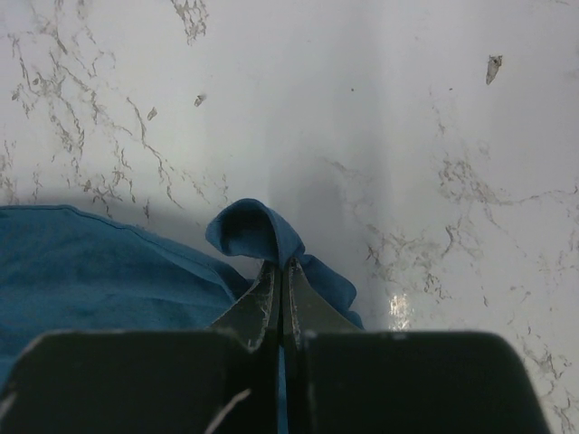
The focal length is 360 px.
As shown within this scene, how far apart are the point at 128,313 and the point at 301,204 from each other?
0.353 feet

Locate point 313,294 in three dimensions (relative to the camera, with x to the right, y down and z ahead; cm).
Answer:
(0.7, 2.2, 10.3)

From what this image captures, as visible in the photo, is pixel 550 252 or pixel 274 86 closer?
pixel 550 252

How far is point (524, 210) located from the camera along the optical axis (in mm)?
155

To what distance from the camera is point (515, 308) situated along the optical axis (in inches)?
6.11

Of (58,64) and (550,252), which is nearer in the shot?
(550,252)

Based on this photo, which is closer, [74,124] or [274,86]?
[274,86]

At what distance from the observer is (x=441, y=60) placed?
16.4 centimetres

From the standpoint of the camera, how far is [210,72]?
0.187 meters

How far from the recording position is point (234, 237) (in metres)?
0.149

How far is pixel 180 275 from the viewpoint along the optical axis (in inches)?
7.01

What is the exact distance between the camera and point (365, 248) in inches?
6.62

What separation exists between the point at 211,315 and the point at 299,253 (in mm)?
57

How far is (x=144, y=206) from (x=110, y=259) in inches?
1.28

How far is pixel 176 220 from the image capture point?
188 mm

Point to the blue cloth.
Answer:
(258, 231)

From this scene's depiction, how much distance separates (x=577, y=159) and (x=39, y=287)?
0.887 ft

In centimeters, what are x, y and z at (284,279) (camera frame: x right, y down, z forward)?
(-0.1, 2.1, 11.9)
